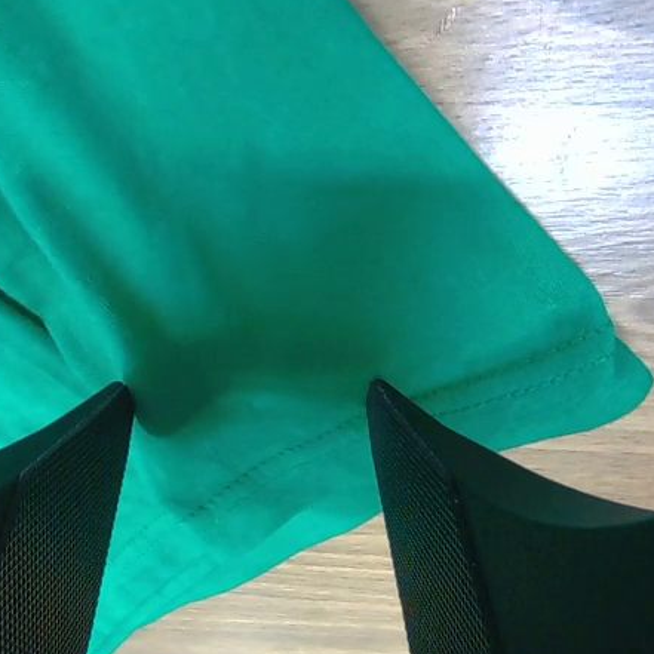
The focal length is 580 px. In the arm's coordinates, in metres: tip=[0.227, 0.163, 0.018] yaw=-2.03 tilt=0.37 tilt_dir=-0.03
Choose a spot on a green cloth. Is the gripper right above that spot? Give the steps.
Green cloth: pixel (157, 175)
Going straight down, the gripper lands at: (246, 393)
Offset right in the picture ≈ -0.018 m
Offset up in the picture ≈ 0.056 m
Picture right, in the arm's axes = (cos(yaw), sin(yaw)) = (cos(-2.03), sin(-2.03)) = (-0.443, -0.896)
Picture up, in the arm's axes = (-sin(yaw), cos(yaw)) = (0.896, -0.443)
Move = offset right × picture right + offset up × picture up = -0.018 × (-0.443, -0.896) + 0.056 × (0.896, -0.443) = (0.058, -0.009) m
Goal = tip + move = (0.227, 0.163) + (0.058, -0.009) = (0.285, 0.154) m
Length of the move = √(0.058² + (-0.009)²) = 0.059 m
Lined up (within 0.02 m)? 0.059 ≥ 0.02, so no
